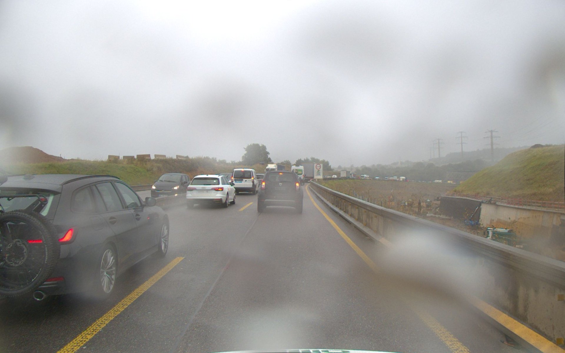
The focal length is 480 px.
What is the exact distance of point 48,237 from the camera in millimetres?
4429

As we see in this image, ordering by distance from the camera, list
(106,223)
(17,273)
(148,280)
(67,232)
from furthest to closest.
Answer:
(148,280) → (106,223) → (67,232) → (17,273)

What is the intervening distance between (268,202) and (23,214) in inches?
556

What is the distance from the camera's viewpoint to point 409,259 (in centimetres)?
808

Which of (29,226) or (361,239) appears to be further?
(361,239)

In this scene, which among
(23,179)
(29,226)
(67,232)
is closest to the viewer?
(29,226)

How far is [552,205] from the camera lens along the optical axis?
244 ft

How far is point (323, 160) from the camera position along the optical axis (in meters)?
64.5

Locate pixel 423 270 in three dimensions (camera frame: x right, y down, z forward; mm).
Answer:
(2106, 1423, 7311)

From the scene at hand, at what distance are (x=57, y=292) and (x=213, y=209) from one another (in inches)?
616

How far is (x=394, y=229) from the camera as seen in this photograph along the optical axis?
9.72 metres

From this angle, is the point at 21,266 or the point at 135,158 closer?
the point at 21,266

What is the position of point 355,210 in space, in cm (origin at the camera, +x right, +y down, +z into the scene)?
(215, 110, 1505)

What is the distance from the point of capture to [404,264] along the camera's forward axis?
27.1 ft

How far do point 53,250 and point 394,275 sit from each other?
4833 millimetres

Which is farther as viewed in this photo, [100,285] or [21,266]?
[100,285]

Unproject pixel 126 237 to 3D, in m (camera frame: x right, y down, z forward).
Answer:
(-2.13, 0.81, 6.30)

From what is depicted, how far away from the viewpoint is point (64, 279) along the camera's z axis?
4.41 m

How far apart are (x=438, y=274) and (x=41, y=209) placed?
16.5 feet

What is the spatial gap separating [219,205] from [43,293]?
51.8 ft

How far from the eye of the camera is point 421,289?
6674 millimetres

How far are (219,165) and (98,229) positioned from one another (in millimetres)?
14796

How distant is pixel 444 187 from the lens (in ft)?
22.0
